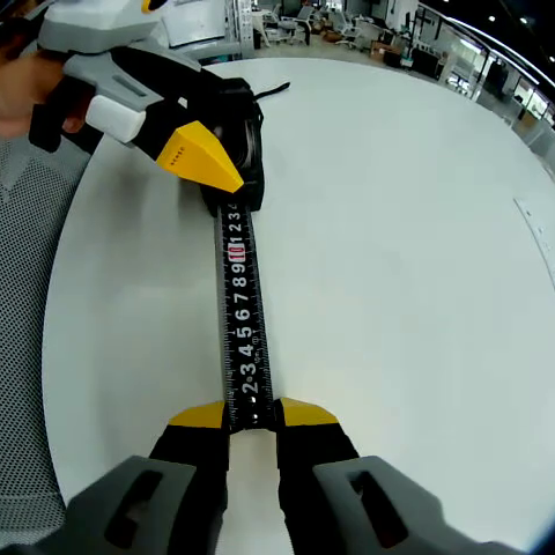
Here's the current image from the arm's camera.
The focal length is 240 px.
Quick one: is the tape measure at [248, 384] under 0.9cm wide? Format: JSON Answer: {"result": false}
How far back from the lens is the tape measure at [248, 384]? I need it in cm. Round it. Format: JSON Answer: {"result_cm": 11}
